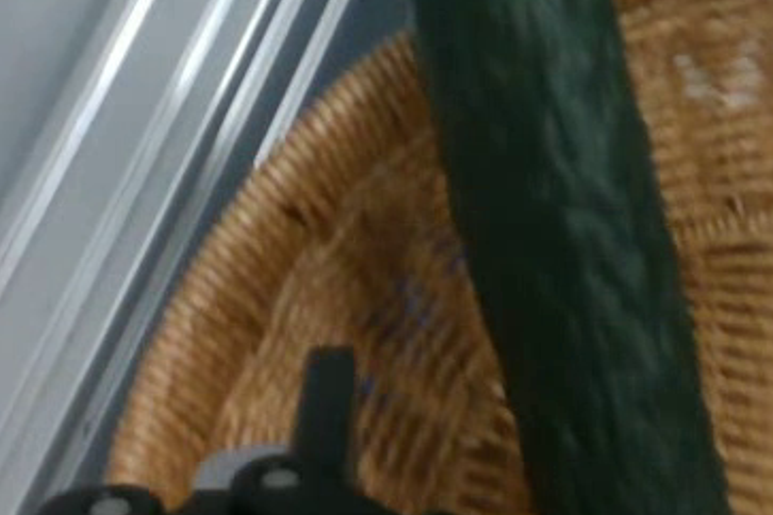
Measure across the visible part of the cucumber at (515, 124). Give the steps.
True size ≈ 3.3 cm
Edge pixels: (441, 141), (633, 99)
Apparent size = √((633 − 441)² + (141 − 99)²) = 197 px
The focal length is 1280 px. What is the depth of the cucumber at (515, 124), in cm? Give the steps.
Distance = focal length × true size / apparent size = 1280 × 3.3 / 197 = 21.4 cm
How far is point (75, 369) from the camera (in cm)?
37.1
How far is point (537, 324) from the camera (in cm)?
21.8
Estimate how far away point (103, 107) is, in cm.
40.1
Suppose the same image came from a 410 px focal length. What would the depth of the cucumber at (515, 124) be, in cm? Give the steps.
Distance = focal length × true size / apparent size = 410 × 3.3 / 197 = 6.9 cm
